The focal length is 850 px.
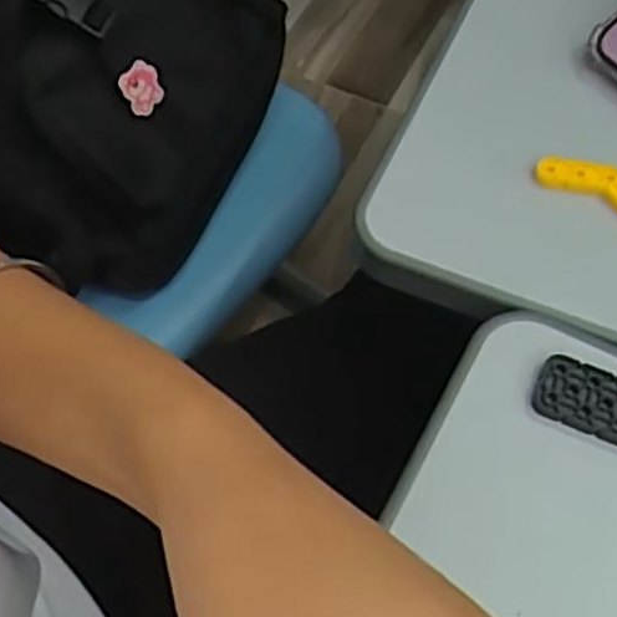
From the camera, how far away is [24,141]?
553mm

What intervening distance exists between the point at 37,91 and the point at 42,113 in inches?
0.62

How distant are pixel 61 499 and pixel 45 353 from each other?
0.29m

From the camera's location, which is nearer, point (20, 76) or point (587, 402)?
point (587, 402)

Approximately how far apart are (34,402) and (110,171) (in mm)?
377

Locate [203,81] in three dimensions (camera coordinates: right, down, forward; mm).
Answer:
(-79, -170, 636)

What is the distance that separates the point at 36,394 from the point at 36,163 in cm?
36.0

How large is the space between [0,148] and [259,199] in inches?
9.39

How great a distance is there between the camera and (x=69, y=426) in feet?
0.76

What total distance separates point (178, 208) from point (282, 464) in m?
0.46

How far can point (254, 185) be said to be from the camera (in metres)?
0.71

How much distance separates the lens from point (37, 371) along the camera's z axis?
0.24 meters

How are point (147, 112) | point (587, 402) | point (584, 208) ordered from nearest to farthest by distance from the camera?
point (587, 402)
point (147, 112)
point (584, 208)

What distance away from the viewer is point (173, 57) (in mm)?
607

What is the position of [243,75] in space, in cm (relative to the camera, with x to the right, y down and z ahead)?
(-5.1, -18.2, 66.5)

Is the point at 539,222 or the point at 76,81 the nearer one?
the point at 76,81

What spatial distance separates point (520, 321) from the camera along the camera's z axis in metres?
0.35

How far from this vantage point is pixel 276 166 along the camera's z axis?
727 mm

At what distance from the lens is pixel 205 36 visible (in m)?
0.64

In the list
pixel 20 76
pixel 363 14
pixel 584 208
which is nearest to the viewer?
pixel 20 76

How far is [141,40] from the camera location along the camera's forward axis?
0.58m

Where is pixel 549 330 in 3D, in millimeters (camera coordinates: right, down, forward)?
(95, 9, 342)
